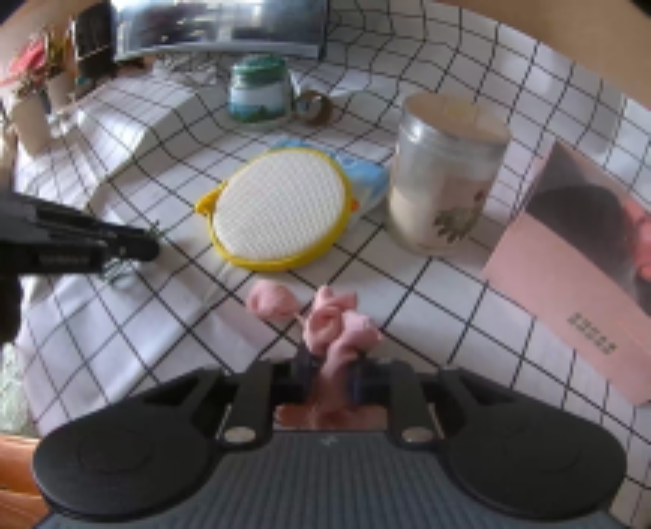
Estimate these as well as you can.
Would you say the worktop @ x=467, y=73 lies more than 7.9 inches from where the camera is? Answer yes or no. Yes
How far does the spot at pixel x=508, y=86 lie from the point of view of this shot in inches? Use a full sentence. The spot at pixel x=508, y=86 appears at a camera distance of 9.8 inches.
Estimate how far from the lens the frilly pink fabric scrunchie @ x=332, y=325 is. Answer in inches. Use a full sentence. The camera's distance to the frilly pink fabric scrunchie @ x=332, y=325 comes out to 4.9 inches.
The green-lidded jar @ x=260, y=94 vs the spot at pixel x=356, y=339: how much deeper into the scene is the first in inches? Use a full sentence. From the camera, the green-lidded jar @ x=260, y=94 is more distant than the spot at pixel x=356, y=339 by 6.9 inches.
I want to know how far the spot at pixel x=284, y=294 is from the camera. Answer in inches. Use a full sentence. The estimated depth of the spot at pixel x=284, y=294 from the camera is 7.0 inches.
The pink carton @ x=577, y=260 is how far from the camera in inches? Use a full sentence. From the lens, the pink carton @ x=577, y=260 is about 5.6 inches away.
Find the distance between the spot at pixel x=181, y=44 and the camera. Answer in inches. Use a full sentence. Along the camera's viewing axis, the spot at pixel x=181, y=44 is 14.1 inches out.
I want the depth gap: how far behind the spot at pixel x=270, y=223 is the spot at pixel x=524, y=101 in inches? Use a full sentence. With the spot at pixel x=270, y=223 set to zero depth, the spot at pixel x=524, y=101 sits at 1.7 inches.
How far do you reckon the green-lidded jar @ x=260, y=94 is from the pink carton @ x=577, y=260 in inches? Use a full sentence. Taking depth into account, the green-lidded jar @ x=260, y=94 and the pink carton @ x=577, y=260 are 13.2 inches apart.
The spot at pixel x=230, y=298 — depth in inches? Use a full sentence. Looking through the camera, the spot at pixel x=230, y=298 is about 7.6 inches away.
